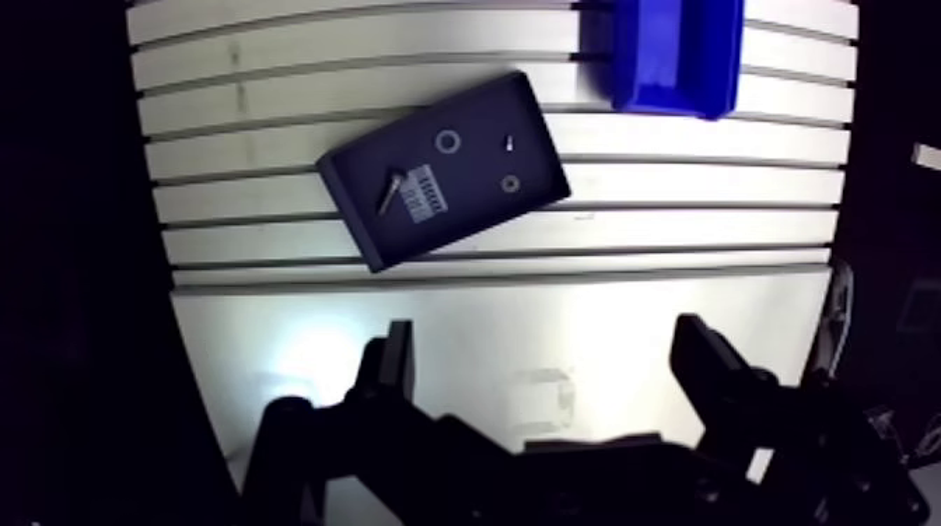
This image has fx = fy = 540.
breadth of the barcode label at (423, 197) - 3.7cm.
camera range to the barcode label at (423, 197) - 52.0cm.
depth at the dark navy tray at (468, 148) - 50.0cm.
